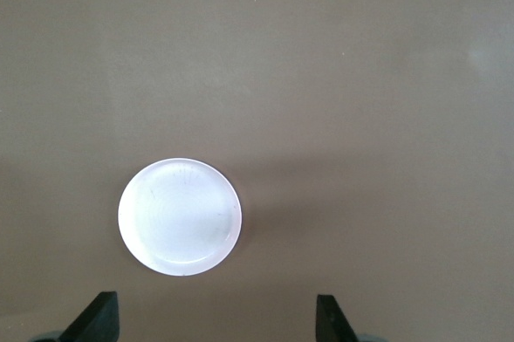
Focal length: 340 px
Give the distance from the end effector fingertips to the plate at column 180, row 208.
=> Something like 370 mm.
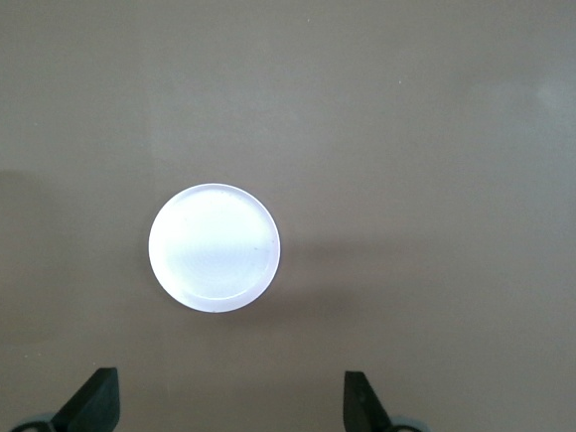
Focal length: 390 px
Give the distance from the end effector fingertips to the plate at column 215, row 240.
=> Something like 400 mm.
